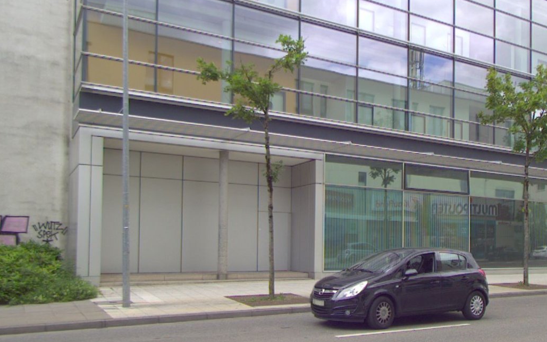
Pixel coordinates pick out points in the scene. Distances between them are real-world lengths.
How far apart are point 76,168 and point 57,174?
10.1 ft

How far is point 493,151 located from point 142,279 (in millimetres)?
15617

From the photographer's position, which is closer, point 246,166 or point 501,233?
point 246,166

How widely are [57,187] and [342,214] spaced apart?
33386 mm

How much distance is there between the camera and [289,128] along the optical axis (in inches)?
720

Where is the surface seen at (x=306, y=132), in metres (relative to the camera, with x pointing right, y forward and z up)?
(1.19, 18.48, 1.26)

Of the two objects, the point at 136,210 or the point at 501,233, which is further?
the point at 501,233

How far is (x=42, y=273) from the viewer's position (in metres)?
13.2

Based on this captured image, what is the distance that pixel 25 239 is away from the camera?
55.2ft

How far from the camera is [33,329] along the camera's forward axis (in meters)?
9.42

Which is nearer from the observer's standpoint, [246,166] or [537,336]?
[537,336]

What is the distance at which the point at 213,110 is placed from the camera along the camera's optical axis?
17.1 metres

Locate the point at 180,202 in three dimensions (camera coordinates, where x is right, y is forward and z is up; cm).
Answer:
(-316, 1825, -105)

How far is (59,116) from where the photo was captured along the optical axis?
18.1m

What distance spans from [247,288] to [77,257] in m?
4.80

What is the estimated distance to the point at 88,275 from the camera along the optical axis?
49.2ft

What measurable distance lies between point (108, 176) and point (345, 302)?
10.7 metres

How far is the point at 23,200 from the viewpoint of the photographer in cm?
1734

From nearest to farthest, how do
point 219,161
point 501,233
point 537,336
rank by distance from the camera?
point 537,336
point 219,161
point 501,233

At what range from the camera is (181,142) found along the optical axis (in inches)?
652

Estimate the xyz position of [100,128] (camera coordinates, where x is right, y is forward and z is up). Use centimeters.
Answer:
(-491, 1565, 113)

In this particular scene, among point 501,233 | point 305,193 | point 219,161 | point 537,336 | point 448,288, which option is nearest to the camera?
point 537,336

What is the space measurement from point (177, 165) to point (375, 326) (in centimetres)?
1096
